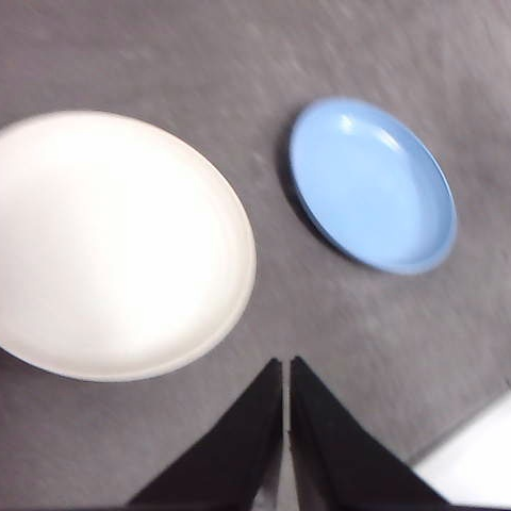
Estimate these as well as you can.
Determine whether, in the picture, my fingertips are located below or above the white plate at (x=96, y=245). below
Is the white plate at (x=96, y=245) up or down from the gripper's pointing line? down
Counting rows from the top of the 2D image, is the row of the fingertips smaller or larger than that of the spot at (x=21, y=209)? larger
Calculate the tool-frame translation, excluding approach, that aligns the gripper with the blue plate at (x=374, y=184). 9 cm right and 4 cm down
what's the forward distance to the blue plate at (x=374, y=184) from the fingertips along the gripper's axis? around 41 cm
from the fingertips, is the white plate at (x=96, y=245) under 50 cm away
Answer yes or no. yes
